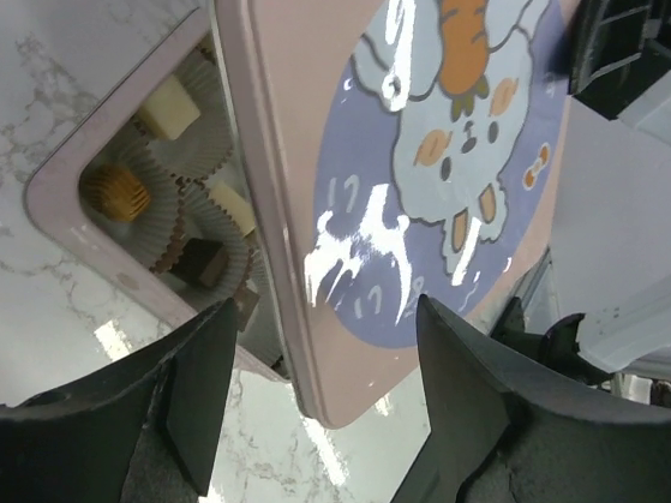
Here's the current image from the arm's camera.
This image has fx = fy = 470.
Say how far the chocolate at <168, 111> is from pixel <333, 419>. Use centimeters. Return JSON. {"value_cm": 18.3}
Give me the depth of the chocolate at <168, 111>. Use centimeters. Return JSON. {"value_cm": 25.4}
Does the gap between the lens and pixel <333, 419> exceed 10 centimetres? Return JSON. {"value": true}
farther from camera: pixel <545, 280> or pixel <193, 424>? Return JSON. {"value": "pixel <545, 280>"}
